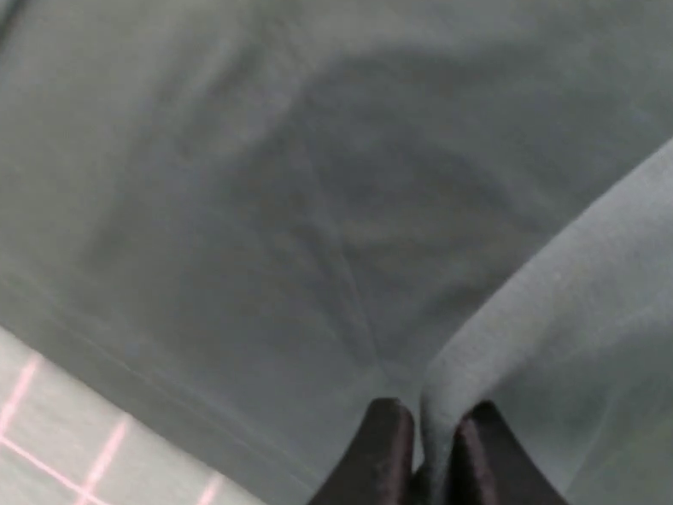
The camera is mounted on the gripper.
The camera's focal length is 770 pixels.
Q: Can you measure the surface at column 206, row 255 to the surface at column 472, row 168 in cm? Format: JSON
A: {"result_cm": 9.8}
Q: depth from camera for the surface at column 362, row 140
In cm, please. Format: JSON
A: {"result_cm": 25.6}
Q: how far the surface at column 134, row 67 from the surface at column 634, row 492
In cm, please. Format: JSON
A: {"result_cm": 22.2}
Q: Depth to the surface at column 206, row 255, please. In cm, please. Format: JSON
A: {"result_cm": 27.6}
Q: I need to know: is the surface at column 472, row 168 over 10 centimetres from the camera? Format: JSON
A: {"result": true}
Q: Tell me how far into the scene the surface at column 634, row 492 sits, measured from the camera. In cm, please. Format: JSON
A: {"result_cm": 25.3}
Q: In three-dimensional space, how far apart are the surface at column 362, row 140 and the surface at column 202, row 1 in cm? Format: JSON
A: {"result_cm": 7.0}
